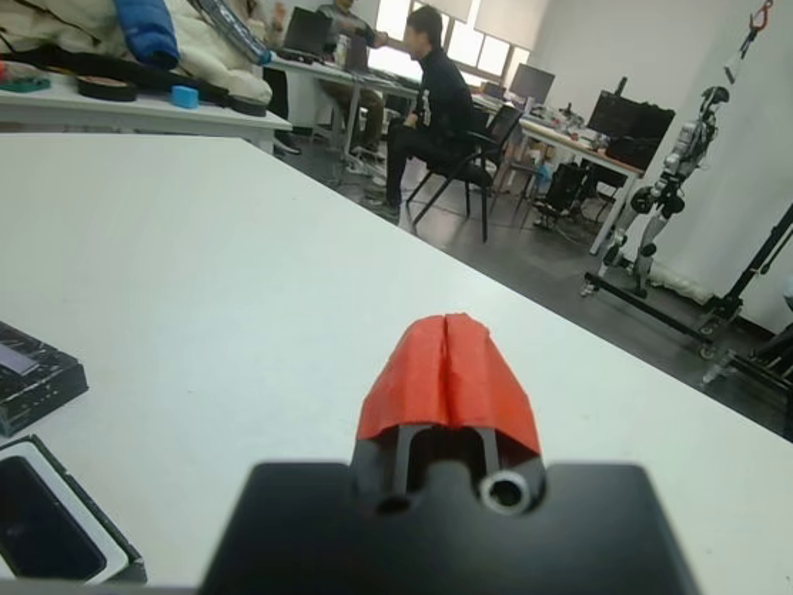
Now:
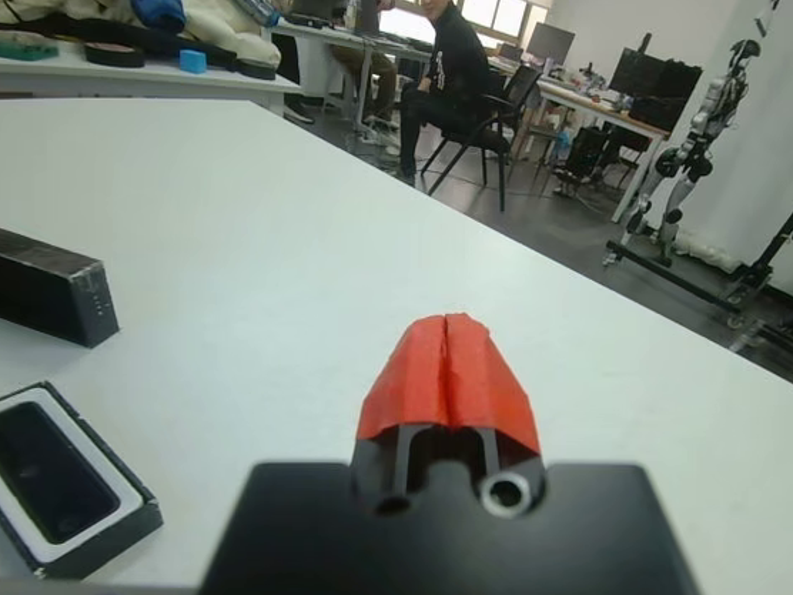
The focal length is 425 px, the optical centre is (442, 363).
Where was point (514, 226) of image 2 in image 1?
[495, 256]
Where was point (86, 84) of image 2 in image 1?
[77, 117]
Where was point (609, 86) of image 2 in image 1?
[587, 125]
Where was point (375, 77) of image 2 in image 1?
[363, 110]
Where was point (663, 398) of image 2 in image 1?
[635, 441]
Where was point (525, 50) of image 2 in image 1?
[508, 89]
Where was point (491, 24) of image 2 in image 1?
[476, 64]
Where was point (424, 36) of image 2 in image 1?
[411, 73]
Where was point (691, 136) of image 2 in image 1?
[663, 175]
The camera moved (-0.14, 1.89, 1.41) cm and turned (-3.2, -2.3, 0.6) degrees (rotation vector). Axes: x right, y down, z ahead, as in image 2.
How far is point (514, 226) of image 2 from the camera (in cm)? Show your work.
Same point in image 1: (495, 256)
Lens distortion: small
Corrected for the turn = (495, 256) rotated by (3.2, 2.3, -0.6) degrees = (512, 229)
Shift in y = 229 - 226 = 3 px, too small to triangulate
Estimated depth ≈ 312.0 cm
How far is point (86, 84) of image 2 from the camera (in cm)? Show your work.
Same point in image 1: (77, 117)
Lens distortion: too large to triangulate
Estimated depth ≈ 86.7 cm
